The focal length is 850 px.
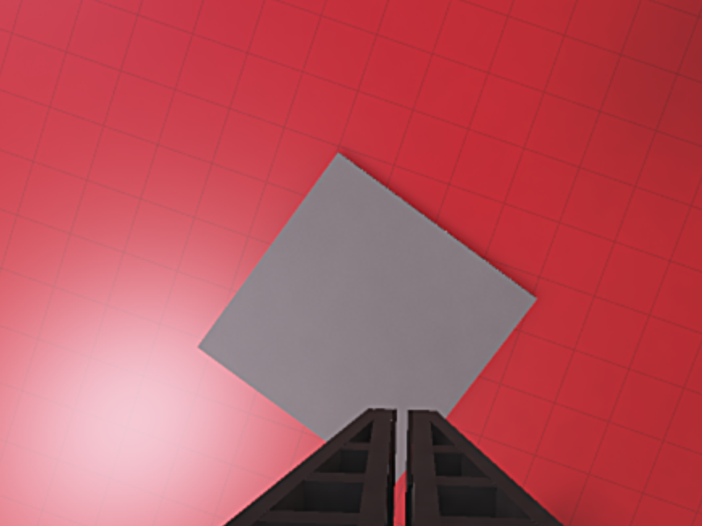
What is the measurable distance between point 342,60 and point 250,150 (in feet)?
0.13

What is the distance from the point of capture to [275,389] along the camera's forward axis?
27.8 cm

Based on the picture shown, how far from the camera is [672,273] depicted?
265 millimetres

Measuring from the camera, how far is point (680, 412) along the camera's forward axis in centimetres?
27.1

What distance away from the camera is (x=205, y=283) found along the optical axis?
27.8 centimetres

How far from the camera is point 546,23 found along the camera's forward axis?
258mm

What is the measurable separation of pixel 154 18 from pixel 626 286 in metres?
0.17

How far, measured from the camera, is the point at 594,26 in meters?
0.26

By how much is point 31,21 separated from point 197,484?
15.9cm

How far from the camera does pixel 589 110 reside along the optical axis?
10.24 inches

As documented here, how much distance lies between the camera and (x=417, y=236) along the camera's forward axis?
26.8 centimetres

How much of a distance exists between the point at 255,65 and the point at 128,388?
11.3 centimetres

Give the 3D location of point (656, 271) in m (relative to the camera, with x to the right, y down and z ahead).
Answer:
(0.096, 0.003, 0.265)

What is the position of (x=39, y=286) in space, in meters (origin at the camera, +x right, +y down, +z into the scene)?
(-0.101, 0.007, 0.284)

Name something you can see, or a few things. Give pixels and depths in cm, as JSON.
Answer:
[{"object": "tile", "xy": [363, 310], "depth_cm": 27.2}]
